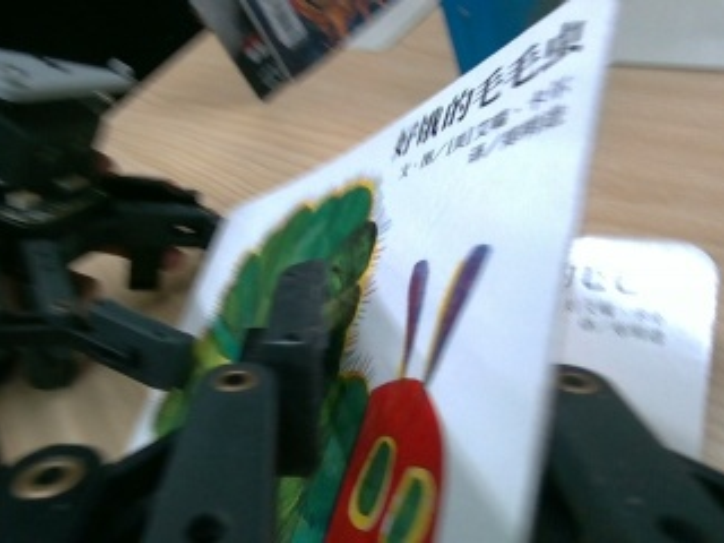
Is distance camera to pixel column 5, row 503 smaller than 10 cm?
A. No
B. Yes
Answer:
B.
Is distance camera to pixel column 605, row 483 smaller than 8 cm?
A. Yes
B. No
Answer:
A.
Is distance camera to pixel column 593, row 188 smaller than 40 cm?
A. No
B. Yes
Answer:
B.
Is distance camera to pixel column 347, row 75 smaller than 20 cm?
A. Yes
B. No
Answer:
B.
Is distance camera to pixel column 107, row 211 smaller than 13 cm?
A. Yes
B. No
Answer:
B.
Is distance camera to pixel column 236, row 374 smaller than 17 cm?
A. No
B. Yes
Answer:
B.
